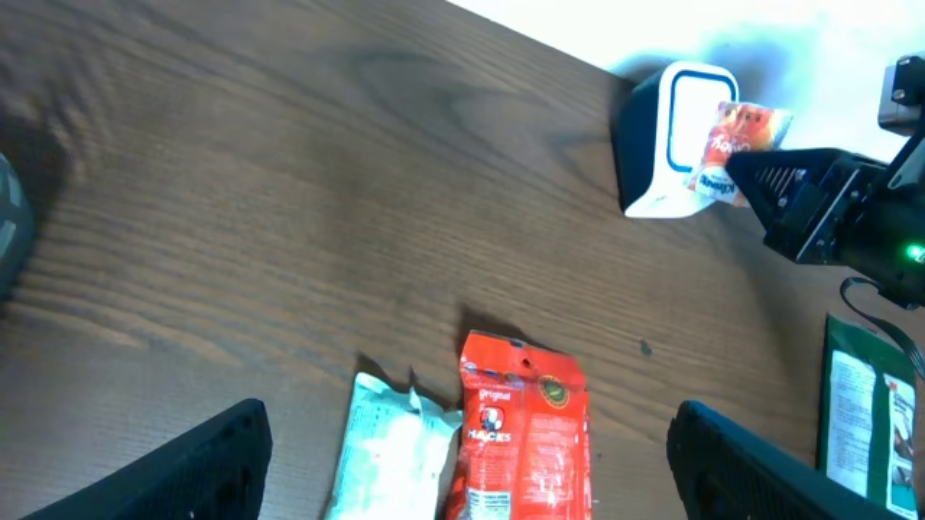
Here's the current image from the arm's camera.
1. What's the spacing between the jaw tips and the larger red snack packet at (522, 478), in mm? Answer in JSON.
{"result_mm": 270}
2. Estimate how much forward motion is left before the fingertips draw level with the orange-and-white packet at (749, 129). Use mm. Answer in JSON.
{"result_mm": 286}
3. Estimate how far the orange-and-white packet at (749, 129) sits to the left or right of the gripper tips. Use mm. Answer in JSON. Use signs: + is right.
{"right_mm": 212}
